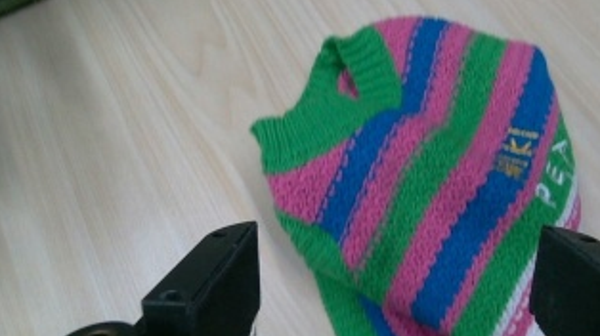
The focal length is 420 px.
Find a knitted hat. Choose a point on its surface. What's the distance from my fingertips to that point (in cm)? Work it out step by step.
Where the fingertips would meet: at (387, 241), depth ≈ 11.2 cm
Knitted hat: at (419, 165), depth ≈ 16.9 cm
Forward = object depth − fingertip depth = 16.9 − 11.2 = 5.7 cm
Right of the fingertips ≈ 1.7 cm
Down from the fingertips ≈ -2.8 cm
Total distance = √(forward² + right² + down²) = √(5.7² + 1.7² + (-2.8)²) = 6.6 cm
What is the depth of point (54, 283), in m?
0.21
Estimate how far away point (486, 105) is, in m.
0.20
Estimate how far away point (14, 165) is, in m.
0.23
